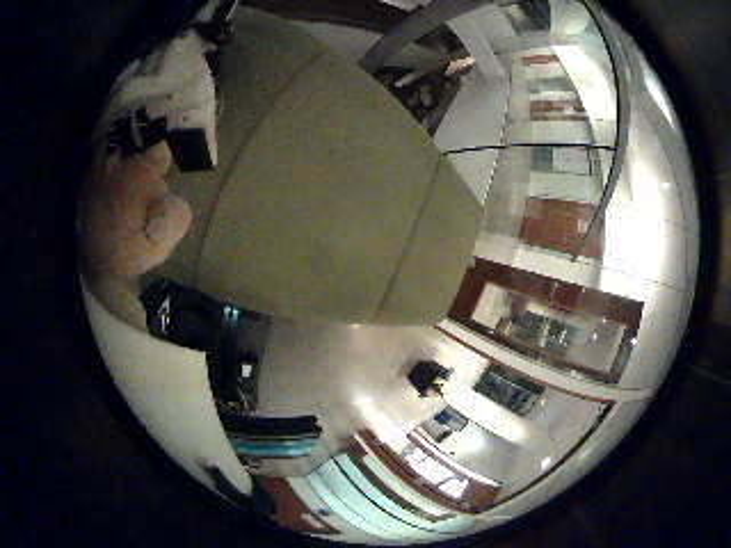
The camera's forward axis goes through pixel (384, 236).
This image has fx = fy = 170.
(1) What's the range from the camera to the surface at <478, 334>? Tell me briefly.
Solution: 141 cm, roughly.
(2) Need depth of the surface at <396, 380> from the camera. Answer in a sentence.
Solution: I'd say 159 cm.
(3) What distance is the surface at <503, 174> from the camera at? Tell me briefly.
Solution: Approximately 203 cm.
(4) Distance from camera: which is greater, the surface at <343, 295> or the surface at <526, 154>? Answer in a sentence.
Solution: The surface at <526, 154> is the more distant one.
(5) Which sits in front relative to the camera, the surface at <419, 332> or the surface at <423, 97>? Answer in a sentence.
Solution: That's the surface at <419, 332>.
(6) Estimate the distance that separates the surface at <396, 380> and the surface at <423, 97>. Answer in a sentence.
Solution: The distance is about 780 cm.
